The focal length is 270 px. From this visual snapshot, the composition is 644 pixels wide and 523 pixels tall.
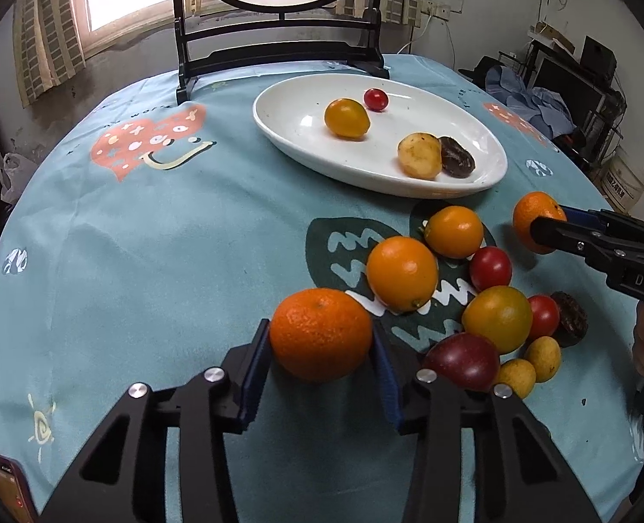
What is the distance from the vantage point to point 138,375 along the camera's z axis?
4.15 inches

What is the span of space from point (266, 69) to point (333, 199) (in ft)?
1.281

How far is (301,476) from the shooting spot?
8.9 cm

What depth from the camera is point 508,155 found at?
249 mm

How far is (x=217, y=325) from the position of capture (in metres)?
0.127

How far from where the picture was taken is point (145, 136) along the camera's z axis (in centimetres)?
23.0

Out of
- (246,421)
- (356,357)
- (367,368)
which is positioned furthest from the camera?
(367,368)

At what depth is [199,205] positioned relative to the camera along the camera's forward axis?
0.573ft

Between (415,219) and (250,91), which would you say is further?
(250,91)

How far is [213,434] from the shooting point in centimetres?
5.2

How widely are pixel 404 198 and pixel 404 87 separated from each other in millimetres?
223

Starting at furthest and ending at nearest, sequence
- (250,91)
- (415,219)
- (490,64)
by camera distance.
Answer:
(490,64) → (250,91) → (415,219)

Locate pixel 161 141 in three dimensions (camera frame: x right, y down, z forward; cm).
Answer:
(-17.1, -12.8, 22.5)

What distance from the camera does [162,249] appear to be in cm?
15.1

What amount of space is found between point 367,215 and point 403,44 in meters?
1.167

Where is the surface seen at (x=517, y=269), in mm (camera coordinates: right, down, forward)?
(149, 7, 162)

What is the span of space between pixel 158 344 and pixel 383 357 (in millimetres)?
113

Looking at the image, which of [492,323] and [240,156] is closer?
[492,323]

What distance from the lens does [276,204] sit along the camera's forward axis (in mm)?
177

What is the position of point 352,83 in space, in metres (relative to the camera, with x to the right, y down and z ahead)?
(0.042, -0.236, 0.294)

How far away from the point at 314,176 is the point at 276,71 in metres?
0.346

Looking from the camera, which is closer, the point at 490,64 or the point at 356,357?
the point at 356,357

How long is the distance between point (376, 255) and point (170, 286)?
0.117 meters
